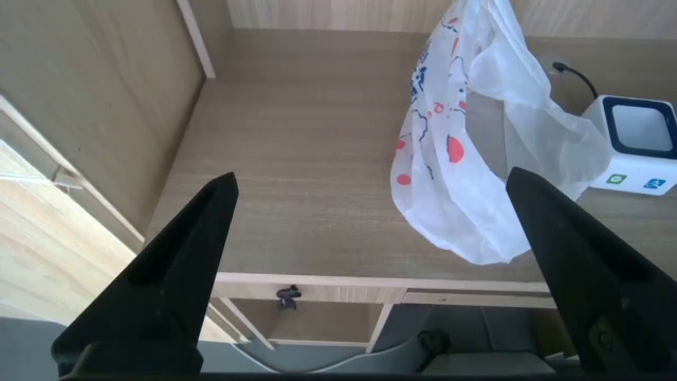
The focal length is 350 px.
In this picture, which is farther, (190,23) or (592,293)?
(190,23)

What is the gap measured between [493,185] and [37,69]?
38.7cm

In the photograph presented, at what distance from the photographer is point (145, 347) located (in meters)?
0.07

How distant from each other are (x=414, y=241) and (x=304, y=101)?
10.28 inches

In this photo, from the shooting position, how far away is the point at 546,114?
0.44m

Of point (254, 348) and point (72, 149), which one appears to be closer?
point (72, 149)

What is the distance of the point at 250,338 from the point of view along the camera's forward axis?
0.94 meters

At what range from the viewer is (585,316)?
3.33 inches

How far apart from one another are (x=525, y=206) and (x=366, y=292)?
353 mm

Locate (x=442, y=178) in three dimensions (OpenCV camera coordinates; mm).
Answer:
(110, -21, 355)

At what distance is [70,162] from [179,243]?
0.984 feet

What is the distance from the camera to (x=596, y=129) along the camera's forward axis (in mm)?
394

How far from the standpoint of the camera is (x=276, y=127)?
1.577 feet

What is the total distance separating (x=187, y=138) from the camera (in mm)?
467

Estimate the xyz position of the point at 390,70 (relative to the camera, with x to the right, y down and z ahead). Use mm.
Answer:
(90, -203, 552)

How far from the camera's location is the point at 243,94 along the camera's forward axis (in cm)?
51.7

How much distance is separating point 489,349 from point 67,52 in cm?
105.8

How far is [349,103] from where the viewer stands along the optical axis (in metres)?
0.51

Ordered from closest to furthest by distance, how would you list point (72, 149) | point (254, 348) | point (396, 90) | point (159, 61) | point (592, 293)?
point (592, 293) < point (72, 149) < point (159, 61) < point (396, 90) < point (254, 348)

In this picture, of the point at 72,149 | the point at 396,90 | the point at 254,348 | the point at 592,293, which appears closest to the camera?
the point at 592,293

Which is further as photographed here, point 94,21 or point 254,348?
point 254,348

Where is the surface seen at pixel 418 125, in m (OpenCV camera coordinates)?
(0.093, -0.081, 0.388)

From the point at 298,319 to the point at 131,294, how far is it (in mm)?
858
